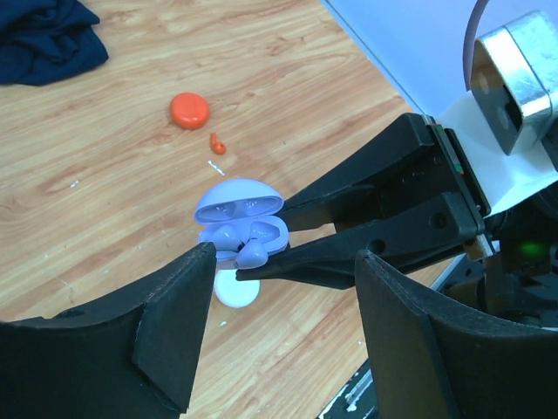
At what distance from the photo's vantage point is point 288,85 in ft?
1.721

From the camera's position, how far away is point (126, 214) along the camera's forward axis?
0.369 meters

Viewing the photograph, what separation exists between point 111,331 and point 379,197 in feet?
0.543

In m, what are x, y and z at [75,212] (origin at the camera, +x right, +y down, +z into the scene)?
(-0.218, 0.000, 0.352)

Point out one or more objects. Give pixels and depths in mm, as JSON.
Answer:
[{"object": "loose orange earbud", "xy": [217, 144], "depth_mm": 430}, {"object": "orange round case", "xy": [188, 110], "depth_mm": 423}]

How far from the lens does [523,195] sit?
0.512 feet

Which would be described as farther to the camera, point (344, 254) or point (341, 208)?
point (341, 208)

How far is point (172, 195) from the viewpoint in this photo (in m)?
0.394

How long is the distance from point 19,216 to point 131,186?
0.353 feet

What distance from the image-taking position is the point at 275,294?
1.282 feet

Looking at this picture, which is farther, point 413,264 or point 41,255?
point 41,255

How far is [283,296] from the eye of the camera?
1.291ft

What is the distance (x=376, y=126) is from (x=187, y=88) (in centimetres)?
29.9

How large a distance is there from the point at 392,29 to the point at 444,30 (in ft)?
0.339

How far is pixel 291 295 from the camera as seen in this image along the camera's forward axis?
39.7cm

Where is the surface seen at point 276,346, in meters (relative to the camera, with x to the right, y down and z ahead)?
(-0.008, 0.145, 0.369)

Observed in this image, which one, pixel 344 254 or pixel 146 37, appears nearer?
pixel 344 254

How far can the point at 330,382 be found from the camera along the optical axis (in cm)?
37.4
